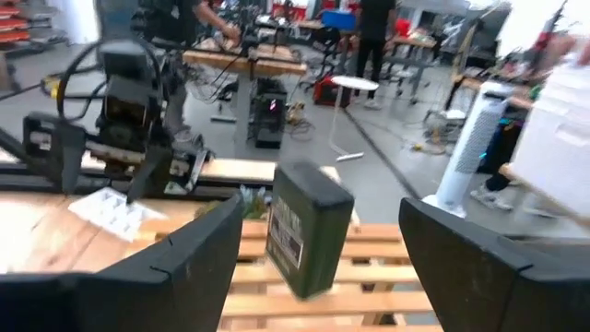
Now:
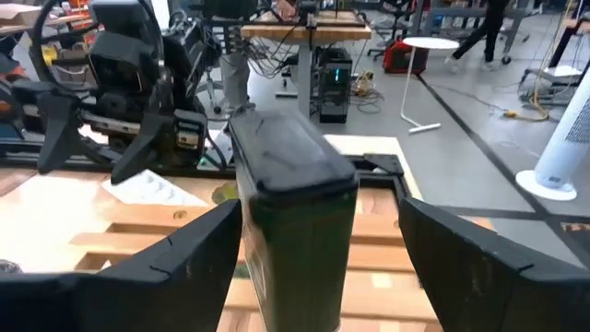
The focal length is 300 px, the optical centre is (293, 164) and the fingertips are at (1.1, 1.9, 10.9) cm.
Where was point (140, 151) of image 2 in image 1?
[145, 178]
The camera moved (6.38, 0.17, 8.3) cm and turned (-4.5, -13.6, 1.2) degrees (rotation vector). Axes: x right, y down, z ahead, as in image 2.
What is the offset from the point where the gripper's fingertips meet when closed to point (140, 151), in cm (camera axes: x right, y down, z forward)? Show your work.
In image 1: (145, 178)
Lens distortion: small
With the camera's turn undone = (145, 178) rotated by (4.5, 13.6, -1.2) degrees = (226, 156)
Parallax in x = 226 − 140 = 86 px
Pixels from centre = 226 − 293 = -67 px
Depth = (focal length × move right − pixels from centre × move ahead) ÷ parallax = (300 × 6.38 − (-67) × 8.3) ÷ 86 = (1914 − (-556.1)) ÷ 86 = 2470.1 ÷ 86 = 28.7 cm
Right of the camera ≈ -14.8 cm
Down from the camera ≈ -1.2 cm
Offset = (right, down, depth) − fingertips = (-14.8, -1.2, 28.7) − (1.1, 1.9, 10.9) = (-15.9, -3.1, 17.8) cm
Would closing now pinch that exact spot? no
